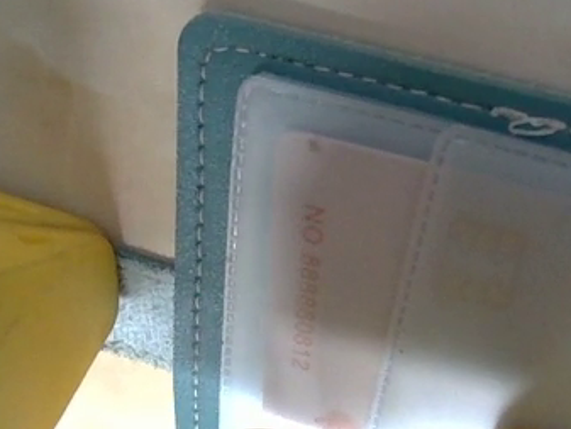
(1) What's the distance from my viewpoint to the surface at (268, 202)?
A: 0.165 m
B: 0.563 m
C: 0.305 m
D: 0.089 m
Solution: D
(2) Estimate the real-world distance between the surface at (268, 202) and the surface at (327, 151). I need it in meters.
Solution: 0.012 m.
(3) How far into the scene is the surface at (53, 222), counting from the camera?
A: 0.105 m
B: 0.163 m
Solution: A
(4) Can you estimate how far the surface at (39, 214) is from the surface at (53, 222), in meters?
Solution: 0.004 m.
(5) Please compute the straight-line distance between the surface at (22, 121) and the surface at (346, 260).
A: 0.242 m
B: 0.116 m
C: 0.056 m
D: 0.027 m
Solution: C
